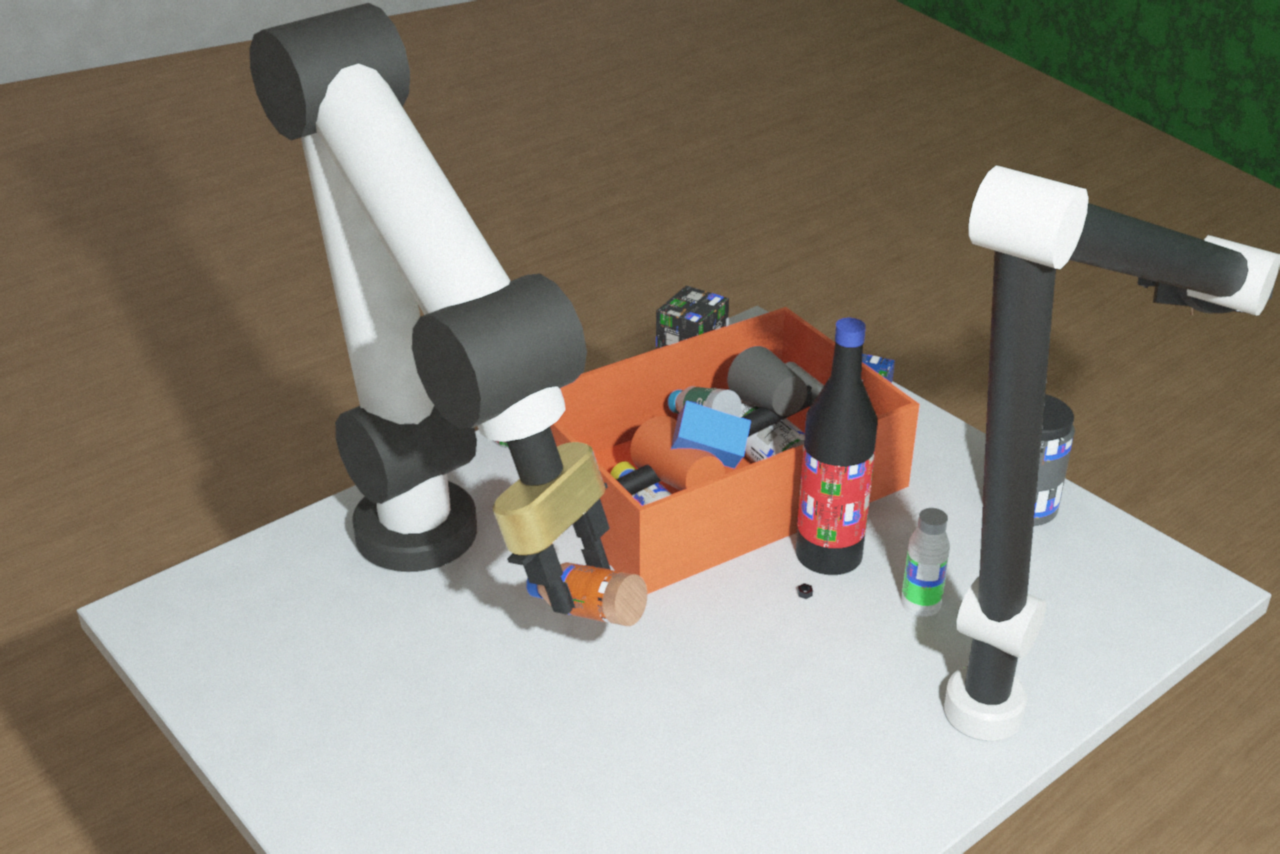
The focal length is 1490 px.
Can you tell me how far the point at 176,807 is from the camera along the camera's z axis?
2.208m

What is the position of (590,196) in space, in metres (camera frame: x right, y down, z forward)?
(-0.129, -0.599, 3.872)

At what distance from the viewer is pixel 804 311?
11.128ft

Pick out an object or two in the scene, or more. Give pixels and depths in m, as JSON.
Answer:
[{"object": "block", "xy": [711, 433], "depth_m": 1.654}]

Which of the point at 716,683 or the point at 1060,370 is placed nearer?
the point at 716,683

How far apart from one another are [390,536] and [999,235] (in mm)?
842

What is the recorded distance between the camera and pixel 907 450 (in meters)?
1.751

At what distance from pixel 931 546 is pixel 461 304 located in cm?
57.4

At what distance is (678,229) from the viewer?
3.721 metres

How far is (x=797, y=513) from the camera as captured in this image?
169.9 cm

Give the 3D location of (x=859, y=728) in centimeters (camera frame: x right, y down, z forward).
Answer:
(21.6, 29.7, 146.6)

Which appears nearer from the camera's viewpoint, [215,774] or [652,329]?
[215,774]

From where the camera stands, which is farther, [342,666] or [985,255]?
[985,255]

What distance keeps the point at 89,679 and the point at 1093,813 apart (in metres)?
1.591

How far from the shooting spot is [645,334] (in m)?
3.309

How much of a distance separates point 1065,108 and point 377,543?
328.0 centimetres

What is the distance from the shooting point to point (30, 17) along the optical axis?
14.559 ft

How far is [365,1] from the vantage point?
4.918m
